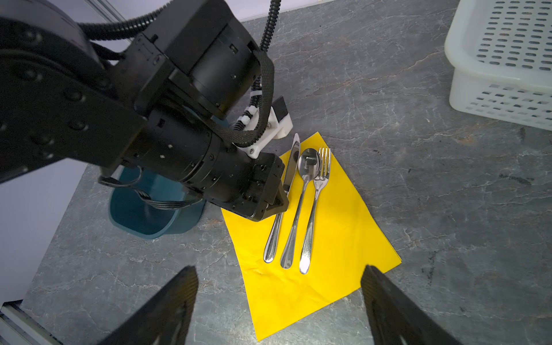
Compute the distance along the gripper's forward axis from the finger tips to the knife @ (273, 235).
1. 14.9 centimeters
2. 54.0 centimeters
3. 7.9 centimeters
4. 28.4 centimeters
1

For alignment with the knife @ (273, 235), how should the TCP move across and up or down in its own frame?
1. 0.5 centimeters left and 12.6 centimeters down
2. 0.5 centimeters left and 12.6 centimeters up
1

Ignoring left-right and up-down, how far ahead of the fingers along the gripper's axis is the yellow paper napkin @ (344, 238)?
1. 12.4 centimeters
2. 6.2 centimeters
1

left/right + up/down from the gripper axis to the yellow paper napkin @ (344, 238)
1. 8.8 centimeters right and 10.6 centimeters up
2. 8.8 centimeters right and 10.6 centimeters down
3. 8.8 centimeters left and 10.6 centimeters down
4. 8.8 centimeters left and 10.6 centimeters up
2

